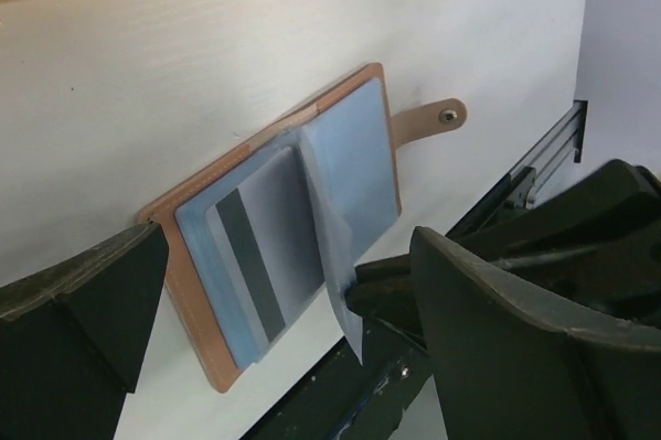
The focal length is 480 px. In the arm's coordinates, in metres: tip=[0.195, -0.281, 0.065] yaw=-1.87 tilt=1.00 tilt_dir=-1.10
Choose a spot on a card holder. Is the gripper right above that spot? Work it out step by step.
Card holder: pixel (273, 220)
Going straight down, the gripper lands at: (179, 197)
Gap right in the image: about 0.050 m
Gap up in the image: about -0.022 m
Image right, in the arm's axes = (cos(yaw), sin(yaw)) = (cos(-1.87), sin(-1.87)) = (-0.295, -0.956)
Image up, in the arm's axes = (-sin(yaw), cos(yaw)) = (0.956, -0.295)
Move = gap right * image right + gap up * image up = 0.050 * (-0.295, -0.956) + (-0.022) * (0.956, -0.295) = (-0.036, -0.041) m
Goal = tip + move = (0.195, -0.281) + (-0.036, -0.041) = (0.159, -0.322) m
Length of the move = sqrt((-0.036)^2 + (-0.041)^2) = 0.055 m
Lined up (within 0.02 m)? 0.055 >= 0.02, so no
